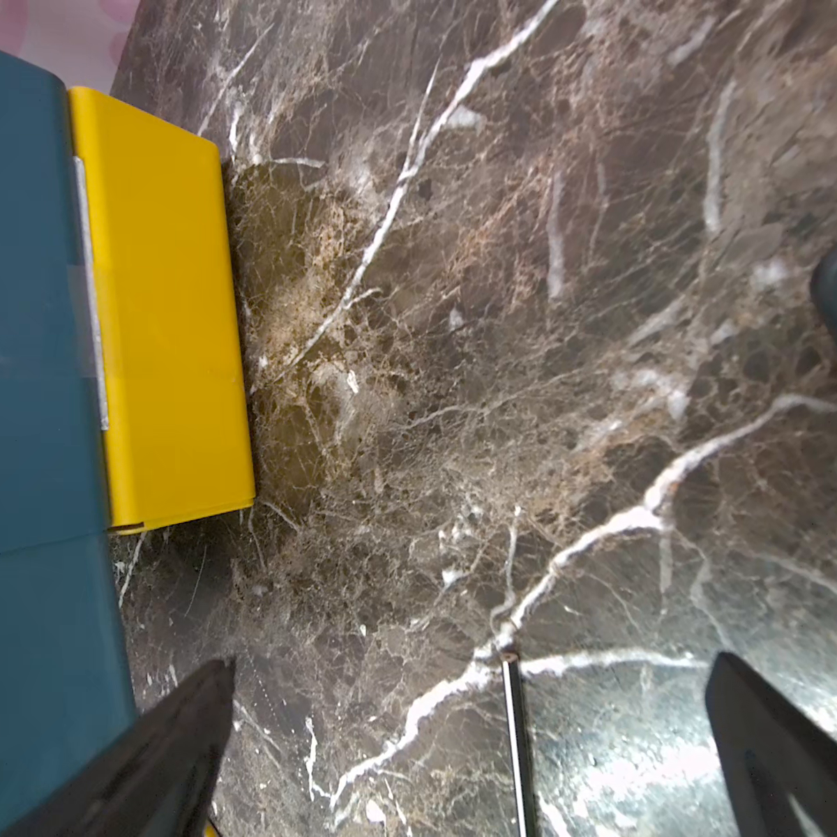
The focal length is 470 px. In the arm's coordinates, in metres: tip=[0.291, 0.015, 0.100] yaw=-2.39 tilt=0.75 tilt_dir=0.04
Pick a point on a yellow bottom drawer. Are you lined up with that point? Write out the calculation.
Yellow bottom drawer: pixel (159, 313)
Where the gripper would land if it went straight down: (607, 570)
Offset right in the image ≈ -0.211 m
Offset up in the image ≈ 0.099 m
Image right, in the arm's axes = (cos(yaw), sin(yaw)) = (cos(-2.39), sin(-2.39)) = (-0.731, -0.683)
Image up, in the arm's axes = (-sin(yaw), cos(yaw)) = (0.683, -0.731)
Move = offset right * image right + offset up * image up = -0.211 * (-0.731, -0.683) + 0.099 * (0.683, -0.731) = (0.222, 0.072) m
Target = tip + move = (0.291, 0.015) + (0.222, 0.072) = (0.513, 0.087) m
Distance to move = sqrt(0.222^2 + 0.072^2) = 0.233 m
Lined up (within 0.02 m)? 0.233 >= 0.02, so no
